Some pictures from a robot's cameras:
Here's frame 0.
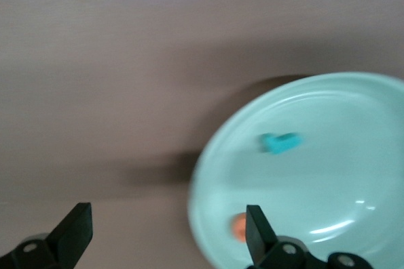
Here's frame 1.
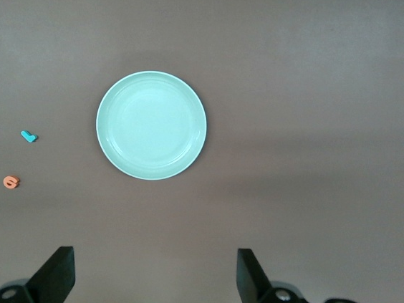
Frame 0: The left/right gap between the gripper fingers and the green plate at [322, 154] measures 0.117 metres right.
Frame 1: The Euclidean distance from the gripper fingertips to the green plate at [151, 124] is 0.373 metres.
